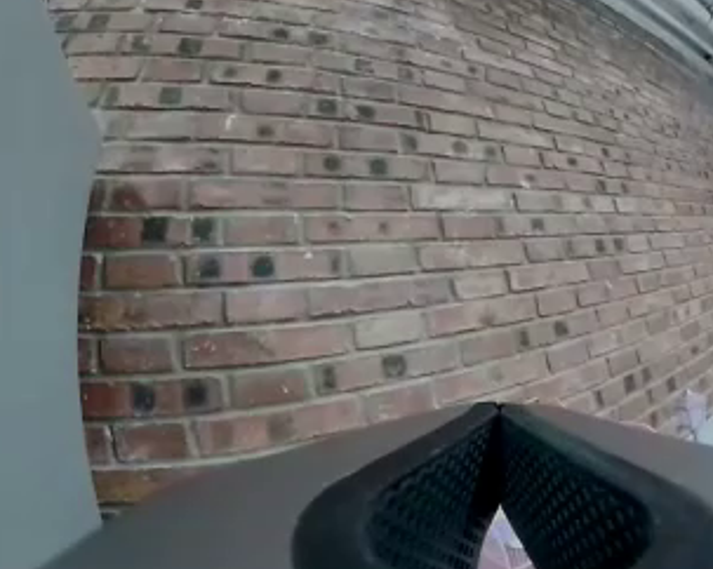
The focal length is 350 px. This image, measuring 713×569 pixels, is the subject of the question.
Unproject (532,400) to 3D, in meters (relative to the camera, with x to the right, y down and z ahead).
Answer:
(0.316, 0.235, 0.613)

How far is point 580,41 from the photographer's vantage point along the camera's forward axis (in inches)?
35.60

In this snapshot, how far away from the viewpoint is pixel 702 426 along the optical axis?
517 mm

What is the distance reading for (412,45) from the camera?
72.1 centimetres

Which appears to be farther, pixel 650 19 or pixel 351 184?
pixel 650 19

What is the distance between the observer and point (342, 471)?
84 mm

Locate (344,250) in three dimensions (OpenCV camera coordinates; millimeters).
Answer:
(-20, -55, 605)

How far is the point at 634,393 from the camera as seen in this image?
66.1 cm

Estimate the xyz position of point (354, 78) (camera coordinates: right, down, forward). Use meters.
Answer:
(-0.029, -0.410, 0.671)

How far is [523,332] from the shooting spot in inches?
25.11

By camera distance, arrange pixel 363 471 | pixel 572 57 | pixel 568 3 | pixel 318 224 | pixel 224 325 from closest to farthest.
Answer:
pixel 363 471, pixel 224 325, pixel 318 224, pixel 572 57, pixel 568 3

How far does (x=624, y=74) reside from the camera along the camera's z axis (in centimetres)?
93.5

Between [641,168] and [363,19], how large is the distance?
945 millimetres

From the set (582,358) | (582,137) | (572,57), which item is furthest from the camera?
(572,57)

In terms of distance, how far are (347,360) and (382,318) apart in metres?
0.087

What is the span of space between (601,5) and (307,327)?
70.44 inches

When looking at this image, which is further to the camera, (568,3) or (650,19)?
(650,19)

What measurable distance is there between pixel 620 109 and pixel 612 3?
32.02 inches

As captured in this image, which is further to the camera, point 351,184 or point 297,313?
point 351,184

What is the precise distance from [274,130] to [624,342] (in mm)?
882

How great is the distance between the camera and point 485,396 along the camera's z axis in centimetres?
59.9

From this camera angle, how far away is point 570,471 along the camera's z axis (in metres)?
0.069

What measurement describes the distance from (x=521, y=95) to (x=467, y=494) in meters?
0.950
